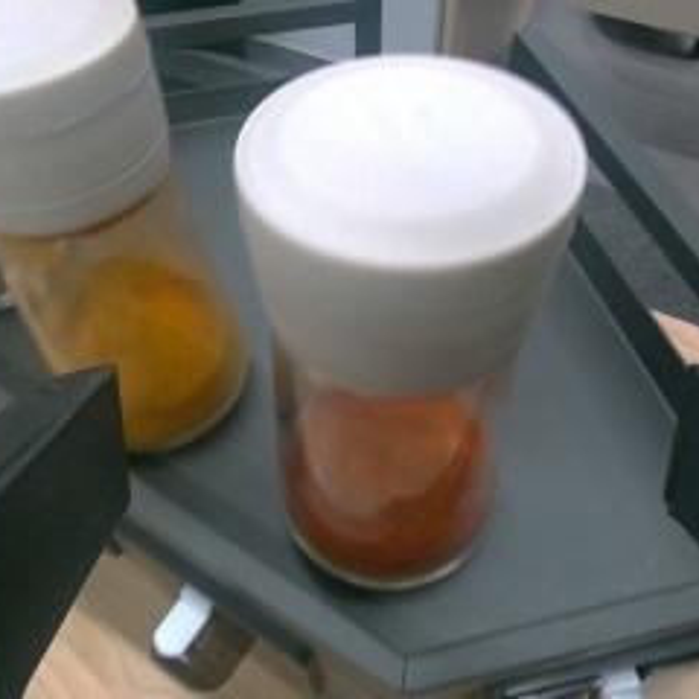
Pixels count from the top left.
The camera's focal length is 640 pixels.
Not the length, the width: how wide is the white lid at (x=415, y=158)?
4.9 centimetres
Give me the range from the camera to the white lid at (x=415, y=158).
9.8 centimetres
